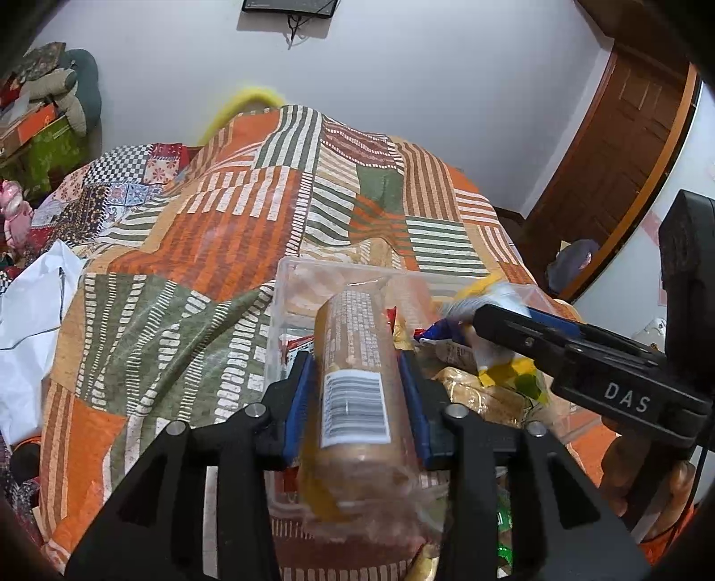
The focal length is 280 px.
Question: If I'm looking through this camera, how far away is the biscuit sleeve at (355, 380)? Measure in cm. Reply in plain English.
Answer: Looking through the camera, the biscuit sleeve at (355, 380) is about 8.2 centimetres away.

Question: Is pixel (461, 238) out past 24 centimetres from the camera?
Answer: yes

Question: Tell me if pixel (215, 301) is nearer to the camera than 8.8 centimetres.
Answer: no

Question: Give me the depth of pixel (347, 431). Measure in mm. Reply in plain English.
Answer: Pixel (347, 431) appears at a camera distance of 70 millimetres.

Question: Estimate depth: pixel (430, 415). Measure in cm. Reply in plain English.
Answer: The camera is separated from pixel (430, 415) by 7.4 centimetres.

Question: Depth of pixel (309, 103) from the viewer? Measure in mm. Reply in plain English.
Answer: In camera coordinates, pixel (309, 103) has a depth of 1104 millimetres.

